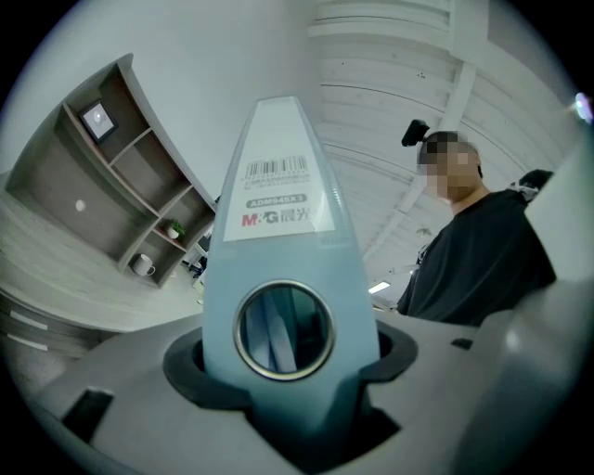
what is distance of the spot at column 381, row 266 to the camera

Measured from the camera, the spot at column 381, row 266 is 3.19m away.

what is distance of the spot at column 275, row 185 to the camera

Measured from the camera, the spot at column 275, row 185 is 0.09m away.

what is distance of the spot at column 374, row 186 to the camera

Measured from the camera, the spot at column 374, row 186 is 1.82m away.

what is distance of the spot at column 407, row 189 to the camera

Measured from the camera, the spot at column 407, row 189 is 1.51m away.

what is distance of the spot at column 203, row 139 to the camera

Measured from the camera, the spot at column 203, row 139 is 0.56m away.

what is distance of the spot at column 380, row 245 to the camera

Measured from the camera, the spot at column 380, row 245 is 2.58m away.

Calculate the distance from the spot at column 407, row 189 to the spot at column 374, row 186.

A string stretched from the spot at column 407, row 189 to the spot at column 374, row 186 would measure 0.47m.

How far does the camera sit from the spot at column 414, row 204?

Seen from the camera, the spot at column 414, row 204 lies at a depth of 1.57m.

